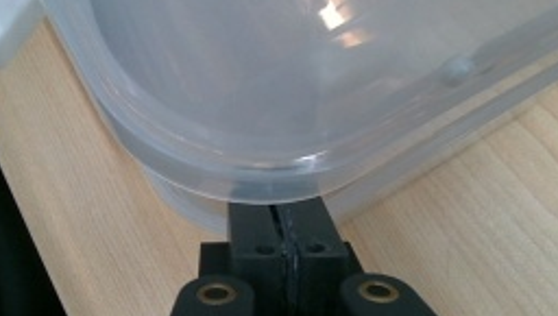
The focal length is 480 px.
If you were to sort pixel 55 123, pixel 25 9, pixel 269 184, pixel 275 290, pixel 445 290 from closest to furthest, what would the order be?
pixel 275 290
pixel 269 184
pixel 25 9
pixel 445 290
pixel 55 123

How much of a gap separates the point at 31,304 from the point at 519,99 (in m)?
0.27

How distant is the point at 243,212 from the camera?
97mm

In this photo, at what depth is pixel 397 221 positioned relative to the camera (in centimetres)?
22.2

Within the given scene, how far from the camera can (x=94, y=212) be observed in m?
0.23

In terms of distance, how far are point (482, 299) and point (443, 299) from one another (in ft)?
0.05

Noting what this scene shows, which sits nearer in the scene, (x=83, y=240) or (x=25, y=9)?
(x=25, y=9)

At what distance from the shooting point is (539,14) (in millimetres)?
245

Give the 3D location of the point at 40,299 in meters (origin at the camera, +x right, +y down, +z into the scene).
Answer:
(-0.127, 0.075, 0.236)

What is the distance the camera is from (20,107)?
0.25 metres

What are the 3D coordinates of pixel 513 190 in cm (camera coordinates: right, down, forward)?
(10.5, 1.5, 22.5)

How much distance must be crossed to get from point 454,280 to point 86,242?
0.566 ft

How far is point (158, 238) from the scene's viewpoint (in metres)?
0.22

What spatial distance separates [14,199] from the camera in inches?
9.58

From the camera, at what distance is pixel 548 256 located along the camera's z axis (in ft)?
0.71

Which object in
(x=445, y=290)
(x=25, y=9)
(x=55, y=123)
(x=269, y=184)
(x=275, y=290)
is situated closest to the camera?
(x=275, y=290)

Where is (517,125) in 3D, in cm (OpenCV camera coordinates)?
(11.1, -1.5, 23.4)

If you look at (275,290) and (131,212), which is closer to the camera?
(275,290)

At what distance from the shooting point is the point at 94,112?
0.24 metres

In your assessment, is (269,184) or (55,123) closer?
(269,184)

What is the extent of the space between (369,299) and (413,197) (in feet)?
0.54

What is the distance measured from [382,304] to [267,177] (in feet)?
0.17
